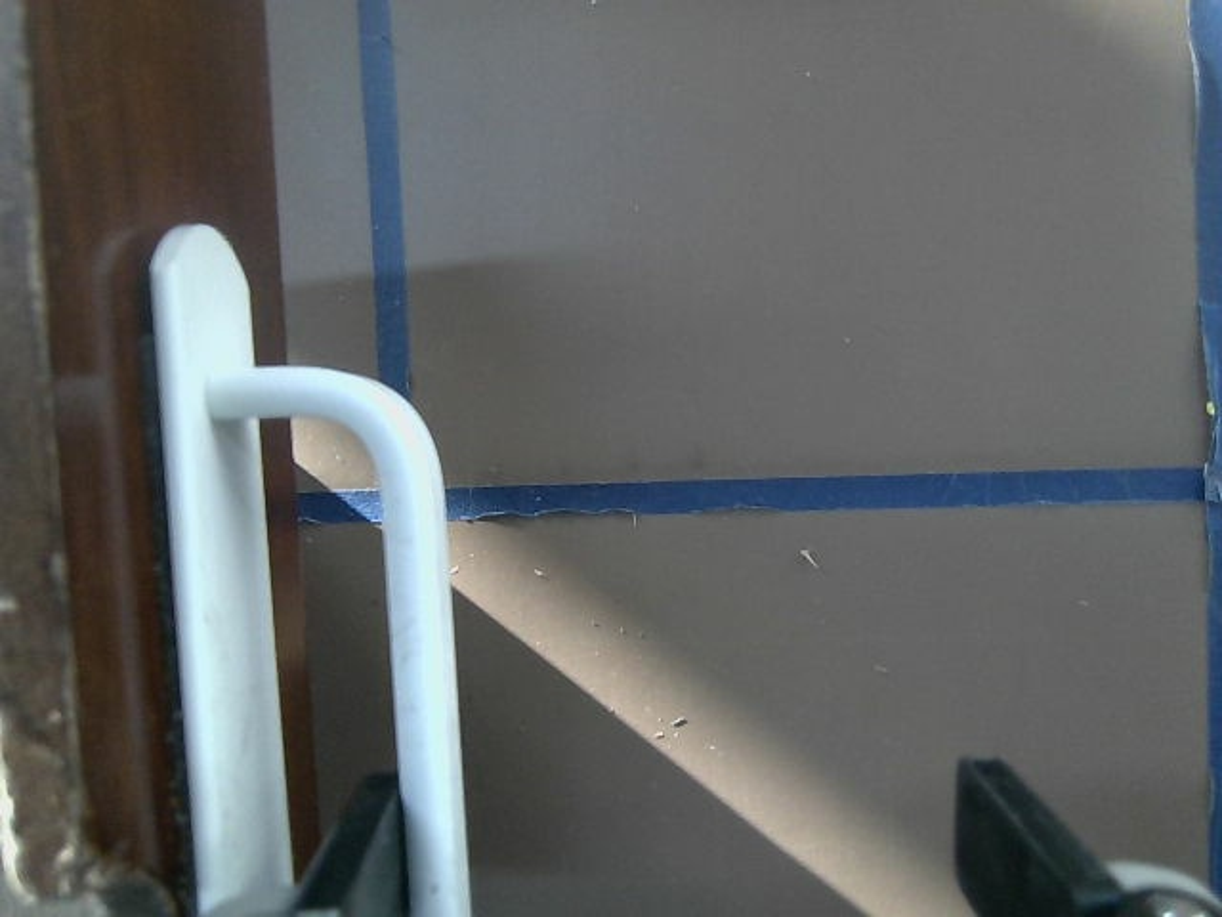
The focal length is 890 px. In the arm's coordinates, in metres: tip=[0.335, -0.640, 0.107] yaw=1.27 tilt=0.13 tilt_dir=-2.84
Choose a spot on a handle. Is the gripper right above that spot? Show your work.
Handle: at (214, 390)
Where the gripper would land: (685, 658)
Error right in the image ~ -0.062 m
Error up in the image ~ 0.069 m
Image right, in the arm's axes = (cos(yaw), sin(yaw)) = (cos(1.27), sin(1.27)) = (0.296, 0.955)
Image up, in the arm's axes = (-sin(yaw), cos(yaw)) = (-0.955, 0.296)
Move = error right * image right + error up * image up = -0.062 * (0.296, 0.955) + 0.069 * (-0.955, 0.296) = (-0.084, -0.039) m
Goal = tip + move = (0.335, -0.640) + (-0.084, -0.039) = (0.251, -0.679) m
Length of the move = sqrt((-0.084)**2 + (-0.039)**2) = 0.093 m
Lined up (within 0.02 m)? 0.093 >= 0.02, so no
